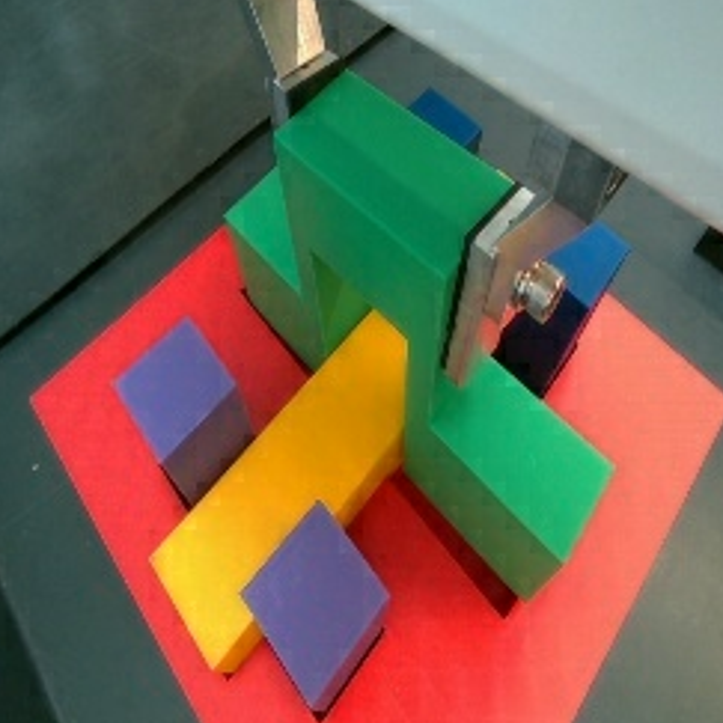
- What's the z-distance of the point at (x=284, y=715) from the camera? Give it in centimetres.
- 16.5 cm.
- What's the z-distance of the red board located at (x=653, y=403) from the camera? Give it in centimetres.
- 21.3 cm.
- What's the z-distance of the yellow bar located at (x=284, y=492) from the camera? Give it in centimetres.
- 16.7 cm.
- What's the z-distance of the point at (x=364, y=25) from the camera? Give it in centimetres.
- 38.9 cm.
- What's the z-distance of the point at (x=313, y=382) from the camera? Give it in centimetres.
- 18.4 cm.
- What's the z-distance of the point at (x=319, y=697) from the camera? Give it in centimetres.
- 11.9 cm.
